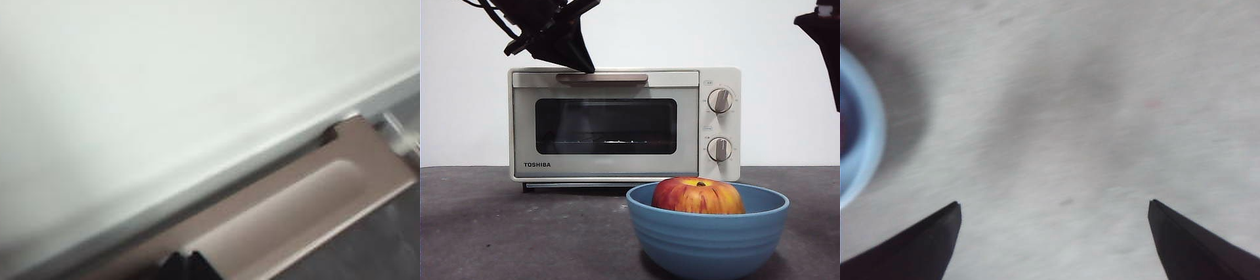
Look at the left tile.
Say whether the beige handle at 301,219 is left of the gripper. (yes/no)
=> no
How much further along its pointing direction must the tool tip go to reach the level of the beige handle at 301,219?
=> 2.0 cm
